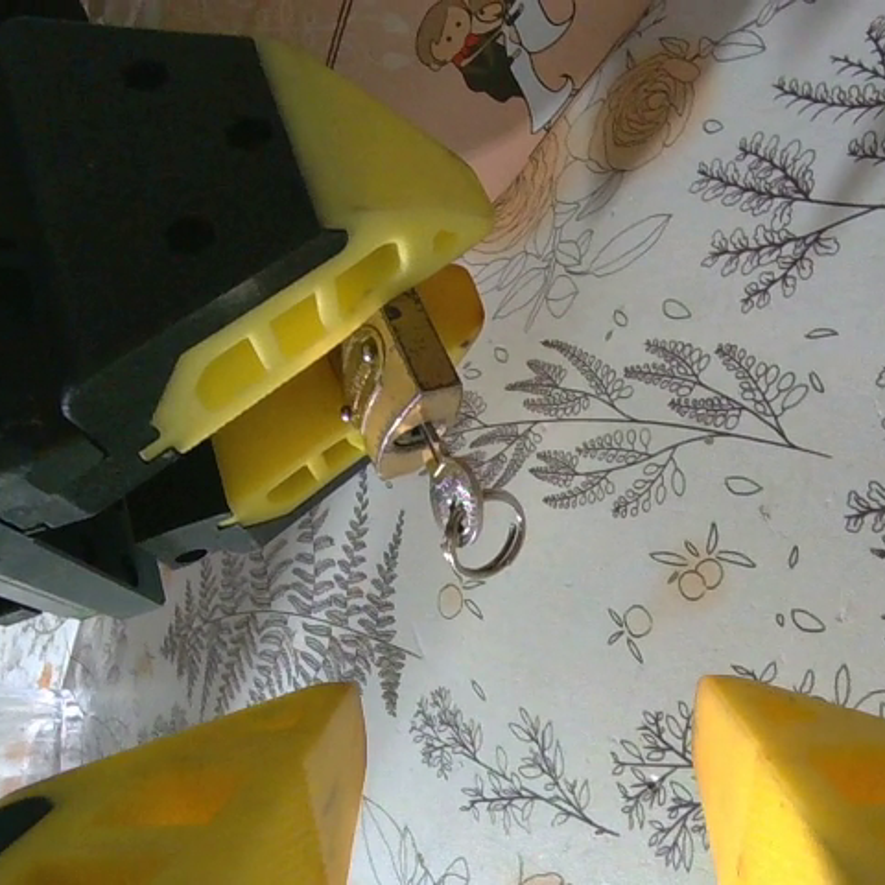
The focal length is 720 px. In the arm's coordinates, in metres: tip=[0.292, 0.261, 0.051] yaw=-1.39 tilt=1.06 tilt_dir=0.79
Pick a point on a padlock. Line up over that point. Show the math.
Padlock: at (408, 393)
Spot straight below the gripper: (689, 711)
Error right in the picture ~ -0.014 m
Error up in the picture ~ 0.047 m
Picture right, in the arm's axes = (cos(yaw), sin(yaw)) = (cos(-1.39), sin(-1.39)) = (0.180, -0.984)
Picture up, in the arm's axes = (-sin(yaw), cos(yaw)) = (0.984, 0.180)
Move = error right * picture right + error up * picture up = -0.014 * (0.180, -0.984) + 0.047 * (0.984, 0.180) = (0.044, 0.022) m
New position = tip + move = (0.292, 0.261) + (0.044, 0.022) = (0.336, 0.283) m
Distance to move = sqrt(0.044**2 + 0.022**2) = 0.049 m
Lined up already (within 0.02 m)? 0.049 >= 0.02, so no
